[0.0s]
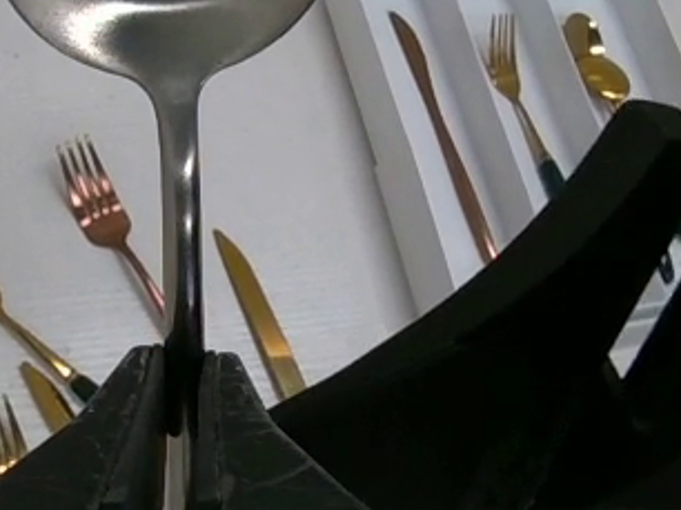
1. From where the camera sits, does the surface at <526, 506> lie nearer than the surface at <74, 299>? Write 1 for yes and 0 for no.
1
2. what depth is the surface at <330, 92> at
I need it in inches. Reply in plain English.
Its depth is about 22.5 inches.
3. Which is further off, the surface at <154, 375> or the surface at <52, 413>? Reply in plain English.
My answer is the surface at <52, 413>.
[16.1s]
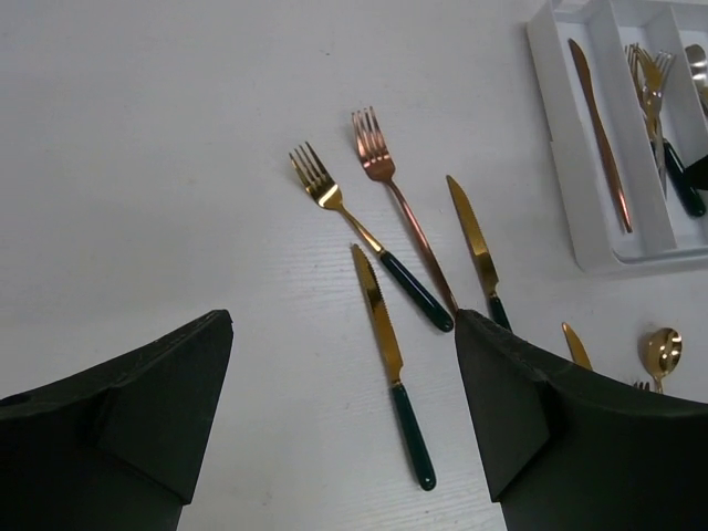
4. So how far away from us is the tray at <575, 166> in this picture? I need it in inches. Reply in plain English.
Maybe 15.5 inches.
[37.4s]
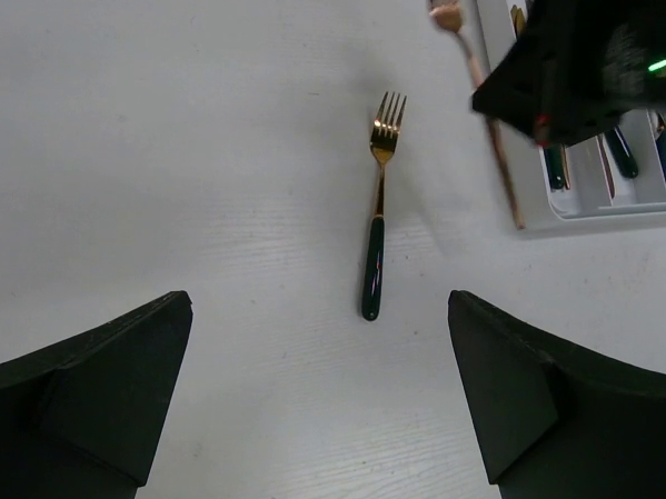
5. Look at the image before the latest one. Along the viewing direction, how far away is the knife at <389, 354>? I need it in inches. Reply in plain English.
I'd say 13.4 inches.
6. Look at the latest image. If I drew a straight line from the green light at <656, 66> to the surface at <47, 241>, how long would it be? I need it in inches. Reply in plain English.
Close to 13.8 inches.
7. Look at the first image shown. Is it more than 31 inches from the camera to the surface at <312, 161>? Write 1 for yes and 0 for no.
0
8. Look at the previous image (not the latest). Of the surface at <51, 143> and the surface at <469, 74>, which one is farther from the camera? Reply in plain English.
It would be the surface at <469, 74>.
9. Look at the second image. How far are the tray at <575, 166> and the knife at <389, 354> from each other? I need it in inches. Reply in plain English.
I'd say 9.6 inches.
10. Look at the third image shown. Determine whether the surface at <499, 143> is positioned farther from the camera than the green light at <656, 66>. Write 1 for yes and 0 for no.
1
